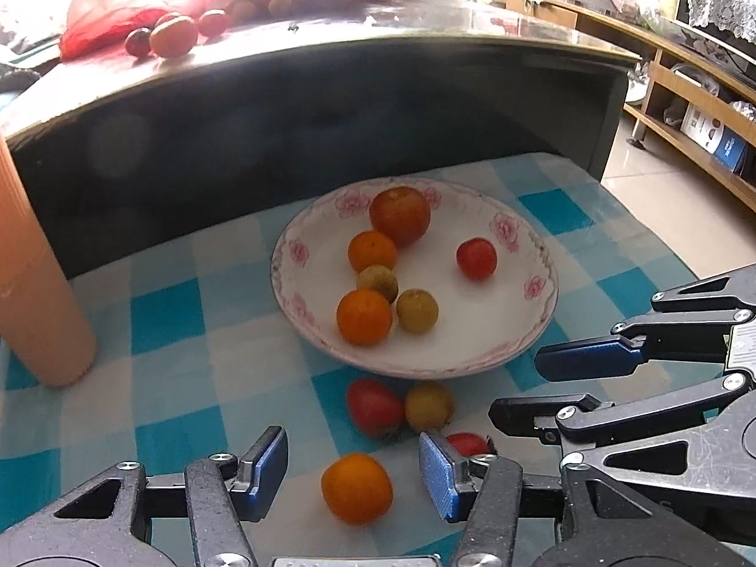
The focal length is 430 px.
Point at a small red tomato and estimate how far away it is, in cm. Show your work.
Location: (476, 257)
Opposite edges: (467, 240), (487, 279)
Size in pixels = √((487 - 467)² + (279 - 240)²) = 44 px
Actual size ≈ 2.9 cm
Distance = focal length × actual size / size in pixels = 430 × 2.9 / 44 = 28.3 cm
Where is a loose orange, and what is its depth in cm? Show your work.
Location: (358, 489)
Opposite edges: (328, 509), (386, 470)
Size in pixels = √((386 - 328)² + (509 - 470)²) = 70 px
Actual size ≈ 3.2 cm
Distance = focal length × actual size / size in pixels = 430 × 3.2 / 70 = 19.7 cm
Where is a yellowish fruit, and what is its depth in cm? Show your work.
Location: (429, 406)
Opposite edges: (404, 407), (454, 407)
Size in pixels = 454 - 404 = 50 px
Actual size ≈ 2.5 cm
Distance = focal length × actual size / size in pixels = 430 × 2.5 / 50 = 21.5 cm
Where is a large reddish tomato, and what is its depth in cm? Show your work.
Location: (400, 214)
Opposite edges: (377, 194), (425, 231)
Size in pixels = √((425 - 377)² + (231 - 194)²) = 61 px
Actual size ≈ 4.2 cm
Distance = focal length × actual size / size in pixels = 430 × 4.2 / 61 = 29.6 cm
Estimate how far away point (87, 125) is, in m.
0.215
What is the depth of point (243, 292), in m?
0.292
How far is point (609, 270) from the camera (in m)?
0.296
